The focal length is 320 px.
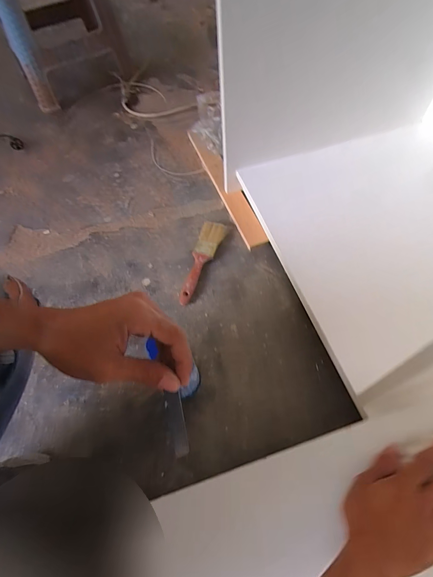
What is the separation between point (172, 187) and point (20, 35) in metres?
0.619

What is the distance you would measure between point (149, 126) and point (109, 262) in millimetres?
493

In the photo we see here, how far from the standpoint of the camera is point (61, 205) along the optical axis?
0.839 meters

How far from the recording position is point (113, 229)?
791 mm

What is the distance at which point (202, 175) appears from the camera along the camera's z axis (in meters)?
0.857

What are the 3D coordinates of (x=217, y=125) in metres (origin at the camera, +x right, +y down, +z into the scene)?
(0.002, -0.381, 0.749)

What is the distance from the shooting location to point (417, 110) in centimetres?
72.9

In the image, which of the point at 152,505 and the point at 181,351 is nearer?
the point at 181,351

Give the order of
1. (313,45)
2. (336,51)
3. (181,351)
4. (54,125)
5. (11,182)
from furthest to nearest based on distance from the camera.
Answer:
(54,125), (11,182), (336,51), (313,45), (181,351)

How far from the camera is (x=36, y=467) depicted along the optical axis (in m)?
0.507

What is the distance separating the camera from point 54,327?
263 mm

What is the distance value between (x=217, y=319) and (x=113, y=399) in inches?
9.64

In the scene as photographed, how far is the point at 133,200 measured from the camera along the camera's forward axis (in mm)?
834

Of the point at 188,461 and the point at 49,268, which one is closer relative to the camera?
the point at 188,461

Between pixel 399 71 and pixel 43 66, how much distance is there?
1013 millimetres

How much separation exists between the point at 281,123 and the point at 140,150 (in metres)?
0.470

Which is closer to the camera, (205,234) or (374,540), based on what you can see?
(374,540)

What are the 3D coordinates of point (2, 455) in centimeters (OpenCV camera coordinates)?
(-36.2, 28.3, 54.3)

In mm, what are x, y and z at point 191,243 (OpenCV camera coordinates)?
(-59, -105, 746)

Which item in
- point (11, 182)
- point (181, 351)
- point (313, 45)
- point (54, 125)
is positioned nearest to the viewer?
point (181, 351)

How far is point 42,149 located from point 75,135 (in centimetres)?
14.4

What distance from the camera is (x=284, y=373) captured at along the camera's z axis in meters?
0.596

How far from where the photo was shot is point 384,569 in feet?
1.097
